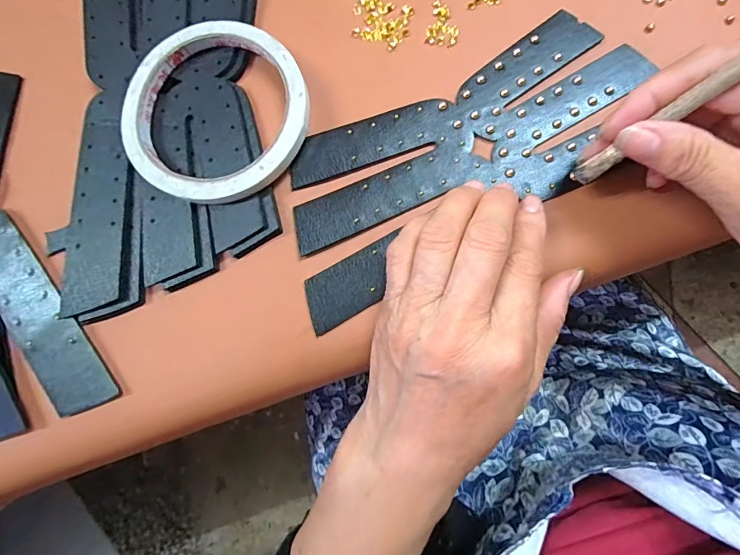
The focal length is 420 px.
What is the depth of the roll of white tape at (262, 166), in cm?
21.3
